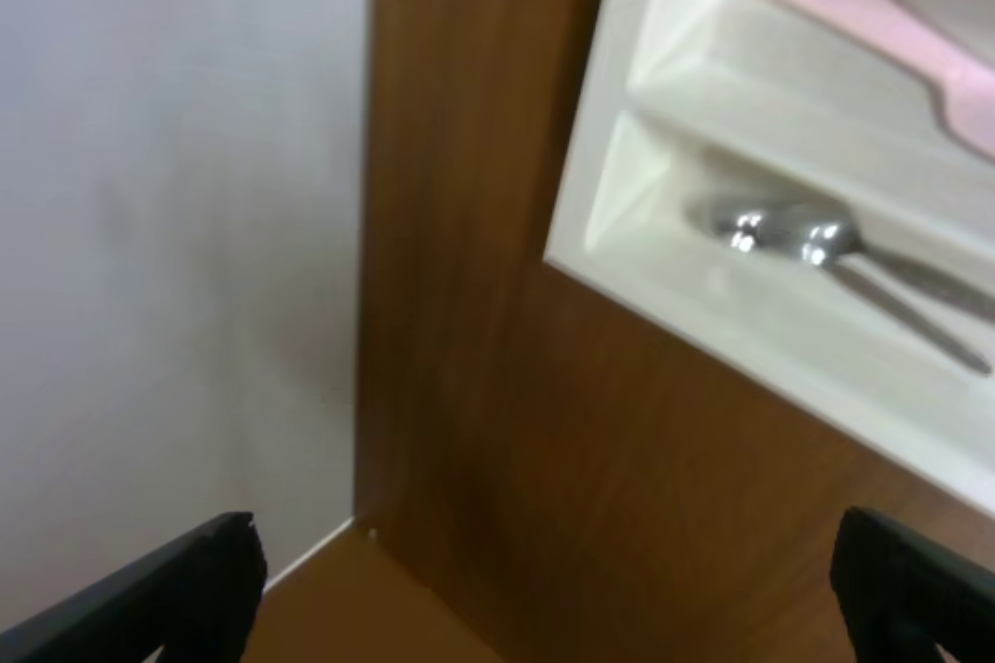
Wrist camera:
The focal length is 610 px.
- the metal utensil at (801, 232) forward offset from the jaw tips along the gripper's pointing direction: 0.21 metres
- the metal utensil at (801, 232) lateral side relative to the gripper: right
